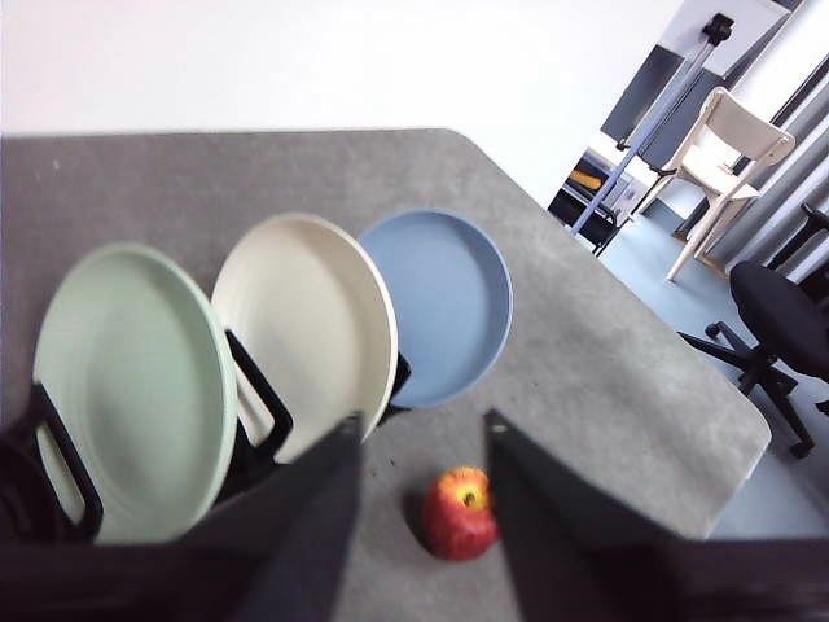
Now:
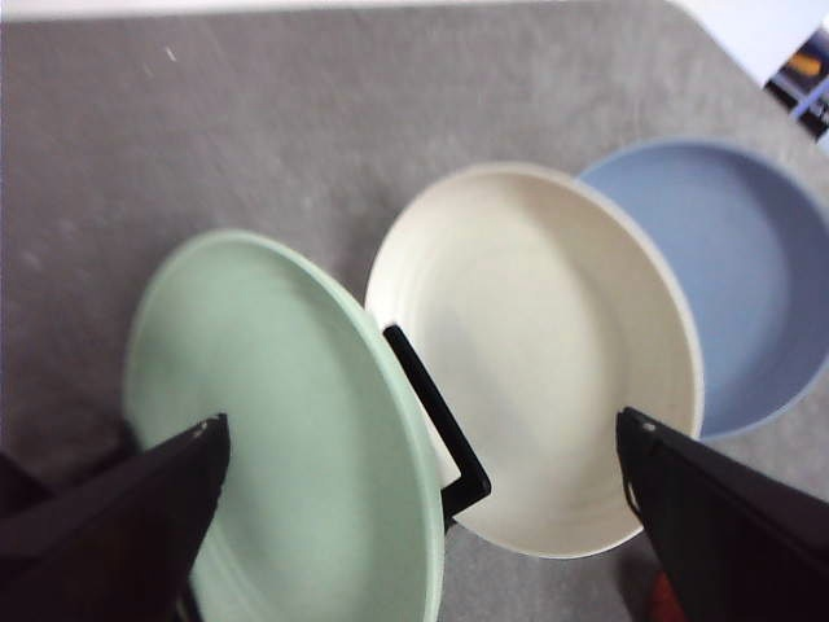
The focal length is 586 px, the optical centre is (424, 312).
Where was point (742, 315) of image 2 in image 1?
[467, 318]
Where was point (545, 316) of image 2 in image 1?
[325, 313]
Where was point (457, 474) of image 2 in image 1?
[276, 428]
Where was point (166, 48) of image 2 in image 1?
[53, 161]
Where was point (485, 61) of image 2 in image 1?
[309, 172]
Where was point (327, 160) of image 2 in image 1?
[182, 237]
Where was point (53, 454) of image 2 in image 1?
out of view
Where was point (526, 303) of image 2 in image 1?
[314, 307]
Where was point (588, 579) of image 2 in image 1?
[380, 507]
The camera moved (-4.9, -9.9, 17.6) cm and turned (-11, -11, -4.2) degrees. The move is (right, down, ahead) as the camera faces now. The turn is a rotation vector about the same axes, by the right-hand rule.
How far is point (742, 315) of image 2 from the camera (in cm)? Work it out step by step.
In image 1: (467, 318)
Lens distortion: small
Without the rotation = (467, 318) rotated by (11, 11, 4.2) degrees = (589, 210)
Disparity in x = 589 - 742 = -153 px
Pixels from centre = 589 - 424 = 165 px
Depth = (focal length · move right - pixels from centre · move ahead) / disparity = (586 · (-4.9) - 165 · 17.6) / (-153) = (-2871.4 - 2904) / (-153) = -5775.4 / (-153) = 37.7 cm
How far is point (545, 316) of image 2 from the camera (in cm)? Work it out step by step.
In image 1: (325, 313)
Lens distortion: small
Without the rotation = (325, 313) rotated by (11, 11, 4.2) degrees = (442, 196)
Disparity in y = 196 - 316 = -120 px
Pixels from centre = 196 - 312 = -116 px
Depth = (focal length · move down - pixels from centre · move ahead) / disparity = (586 · (-9.9) - (-116) · 17.6) / (-120) = (-5801.4 - (-2041.6)) / (-120) = -3759.8 / (-120) = 31.3 cm
